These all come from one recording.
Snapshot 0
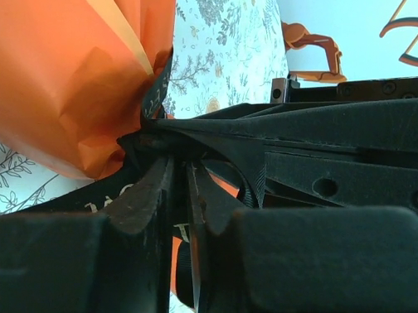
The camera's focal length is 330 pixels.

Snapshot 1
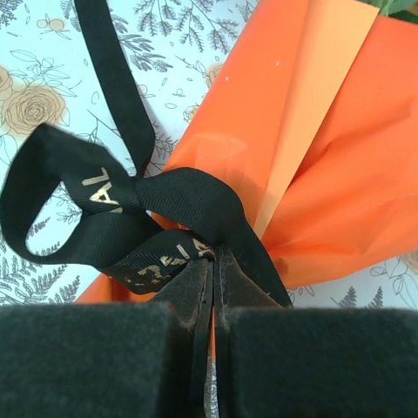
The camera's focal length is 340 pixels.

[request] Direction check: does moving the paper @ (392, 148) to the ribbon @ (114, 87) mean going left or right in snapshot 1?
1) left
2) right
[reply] 1
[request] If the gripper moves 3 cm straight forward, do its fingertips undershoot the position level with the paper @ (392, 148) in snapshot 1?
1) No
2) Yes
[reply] 2
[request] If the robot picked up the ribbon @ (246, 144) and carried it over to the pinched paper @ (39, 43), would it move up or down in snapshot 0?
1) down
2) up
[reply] 2
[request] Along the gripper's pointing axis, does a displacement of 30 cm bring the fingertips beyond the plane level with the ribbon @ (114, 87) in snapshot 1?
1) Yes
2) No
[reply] 1
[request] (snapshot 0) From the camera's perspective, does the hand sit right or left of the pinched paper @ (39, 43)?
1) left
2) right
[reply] 2
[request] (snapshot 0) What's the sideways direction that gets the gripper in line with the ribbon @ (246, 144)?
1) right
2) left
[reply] 1
